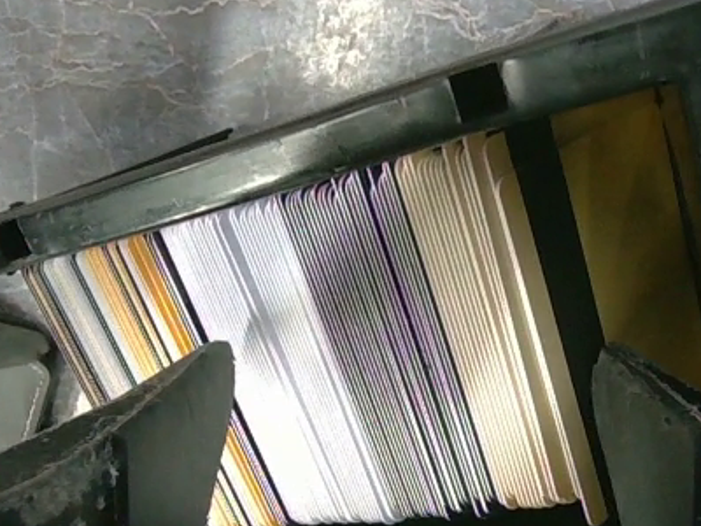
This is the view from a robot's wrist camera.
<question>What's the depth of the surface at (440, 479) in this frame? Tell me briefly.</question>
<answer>The range from the camera to the surface at (440, 479) is 6.2 in.</answer>
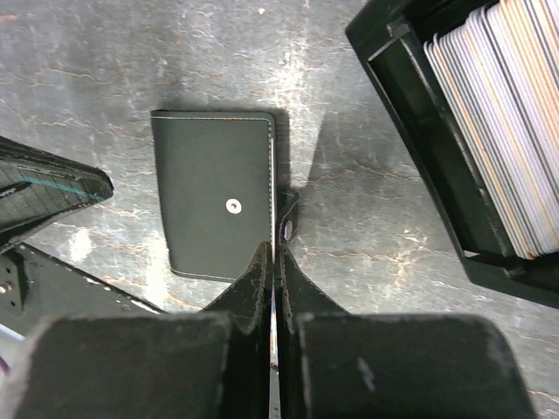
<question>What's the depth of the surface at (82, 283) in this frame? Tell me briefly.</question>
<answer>The range from the camera to the surface at (82, 283) is 11.5 in.</answer>
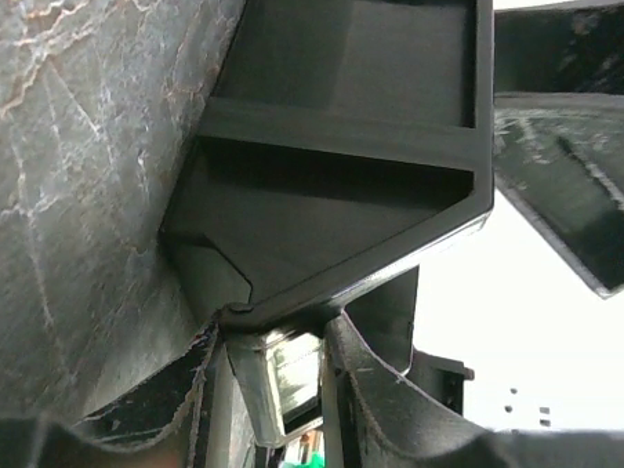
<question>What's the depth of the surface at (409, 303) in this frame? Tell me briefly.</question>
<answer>The range from the camera to the surface at (409, 303) is 9.1 in.</answer>
